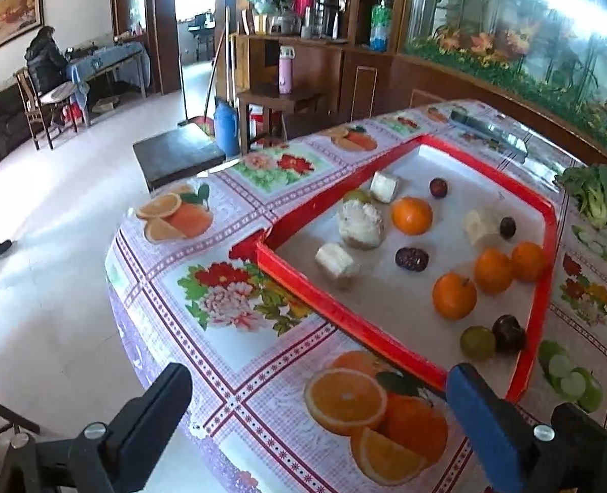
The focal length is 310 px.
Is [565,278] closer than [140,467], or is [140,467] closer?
[140,467]

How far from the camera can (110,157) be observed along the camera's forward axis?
192.1 cm

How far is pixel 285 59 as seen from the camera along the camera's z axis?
51.46 inches

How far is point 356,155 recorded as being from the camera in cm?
36.2

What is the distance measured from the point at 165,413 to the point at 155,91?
411.5 centimetres

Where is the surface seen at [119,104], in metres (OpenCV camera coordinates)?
(-2.193, -1.741, 2.979)

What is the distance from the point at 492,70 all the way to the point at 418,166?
1182 millimetres

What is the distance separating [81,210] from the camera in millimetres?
1462

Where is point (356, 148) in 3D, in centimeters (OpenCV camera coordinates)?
(6.5, -12.5, 37.5)

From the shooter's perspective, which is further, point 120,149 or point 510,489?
point 120,149

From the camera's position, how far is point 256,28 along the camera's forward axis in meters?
1.56

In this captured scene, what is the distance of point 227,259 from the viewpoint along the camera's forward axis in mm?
239

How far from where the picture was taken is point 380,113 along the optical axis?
1.50 meters

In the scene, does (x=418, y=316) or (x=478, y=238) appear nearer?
(x=418, y=316)

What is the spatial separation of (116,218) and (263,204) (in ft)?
4.78

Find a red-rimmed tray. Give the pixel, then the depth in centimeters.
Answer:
(338, 313), 18.1 centimeters

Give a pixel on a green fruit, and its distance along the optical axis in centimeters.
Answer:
(477, 342), 17.3 centimeters

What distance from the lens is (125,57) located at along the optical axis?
256.7 cm

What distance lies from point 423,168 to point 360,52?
1277 millimetres
